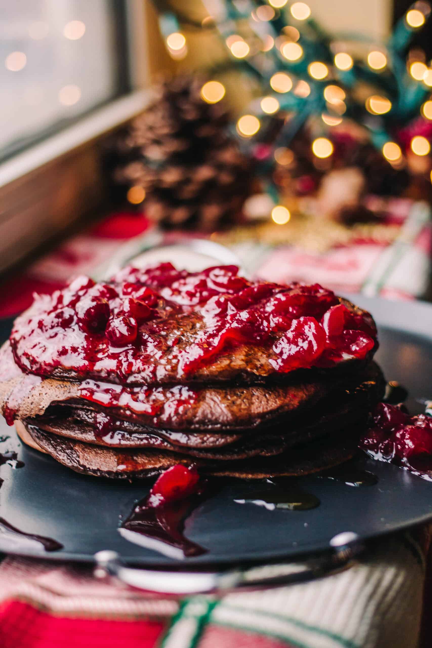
Find the depth of the pine cone.
A. 271 millimetres
B. 571 millimetres
C. 1200 millimetres
B
how long is the thing, the chocolate pancake at pixel 184,447
A. 103 millimetres
B. 320 millimetres
C. 59 millimetres
D. 182 millimetres
A
the pine cone, width
A. 305 millimetres
B. 190 millimetres
C. 74 millimetres
D. 119 millimetres
C
